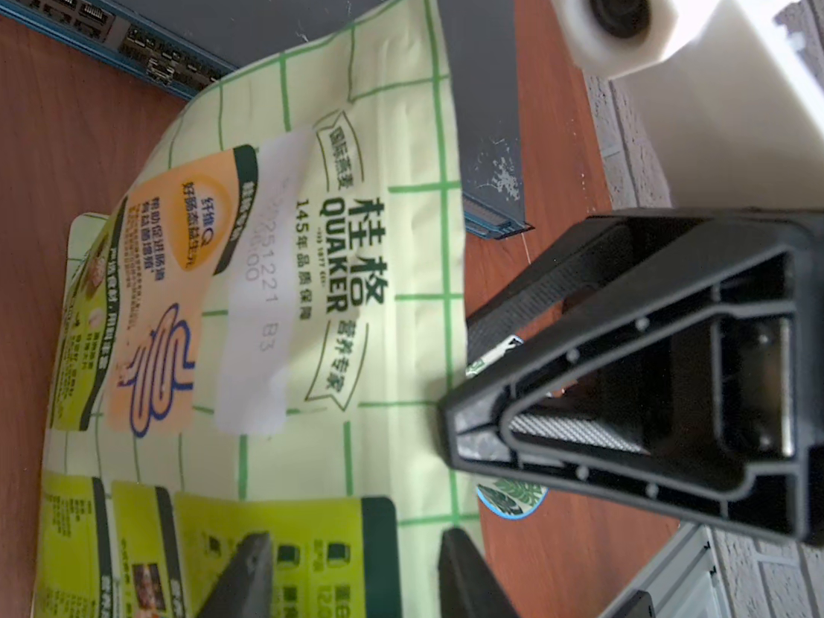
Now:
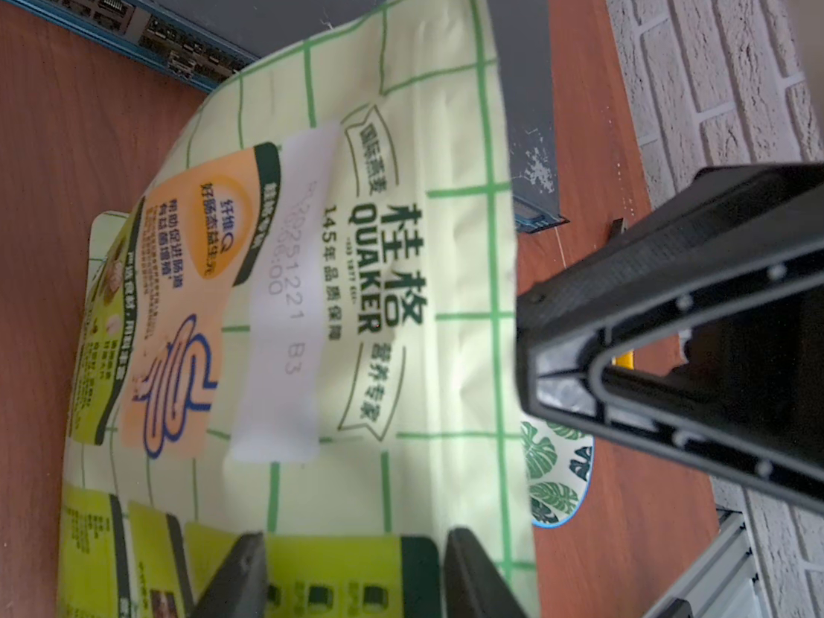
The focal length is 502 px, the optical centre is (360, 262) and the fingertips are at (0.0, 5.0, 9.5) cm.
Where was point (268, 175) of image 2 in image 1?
[246, 174]
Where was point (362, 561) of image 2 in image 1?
[326, 521]
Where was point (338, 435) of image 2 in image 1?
[305, 406]
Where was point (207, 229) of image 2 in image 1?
[188, 225]
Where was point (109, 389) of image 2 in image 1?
[92, 378]
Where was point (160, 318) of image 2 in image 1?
[142, 309]
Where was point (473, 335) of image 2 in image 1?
[428, 313]
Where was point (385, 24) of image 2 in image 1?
[353, 40]
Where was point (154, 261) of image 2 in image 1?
[137, 256]
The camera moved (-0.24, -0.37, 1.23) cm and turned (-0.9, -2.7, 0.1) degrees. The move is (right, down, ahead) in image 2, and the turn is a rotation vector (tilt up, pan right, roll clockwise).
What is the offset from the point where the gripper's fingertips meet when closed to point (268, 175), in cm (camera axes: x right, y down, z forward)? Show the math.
In image 1: (246, 174)
Lens distortion: small
Corrected for the turn = (246, 174) rotated by (0.9, 2.7, -0.1) degrees = (270, 167)
Disparity in y = 167 - 175 = -8 px, too small to triangulate
Estimated depth ~ 11.8 cm
Right of the camera = (x - centre x) * depth / focal length = (268 - 360) * 11.8 / 502 = -2.2 cm
Down from the camera = (y - centre y) * depth / focal length = (175 - 262) * 11.8 / 502 = -2.0 cm
Offset = (right, down, depth) - fingertips = (-2.2, -2.0, 11.8) - (0.0, 5.0, 9.5) = (-2.2, -7.0, 2.3) cm
Between the fingers? no
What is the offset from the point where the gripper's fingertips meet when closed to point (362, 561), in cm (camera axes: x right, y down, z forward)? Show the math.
In image 1: (326, 521)
Lens distortion: small
Corrected for the turn = (326, 521) rotated by (0.9, 2.7, -0.1) degrees = (350, 511)
Disparity in y = 511 - 561 = -50 px
Pixels from centre = 511 - 262 = 249 px
Depth = (focal length * move down - pixels from centre * move ahead) / disparity = (502 * (-0.37) - 249 * 1.23) / (-50) = (-185.74 - 306.27) / (-50) = -492.01 / (-50) = 9.8 cm
Right of the camera ~ 0.0 cm
Down from the camera ~ 5.5 cm
Offset = (right, down, depth) - fingertips = (0.0, 5.5, 9.8) - (0.0, 5.0, 9.5) = (0.0, 0.5, 0.3) cm
Between the fingers? yes
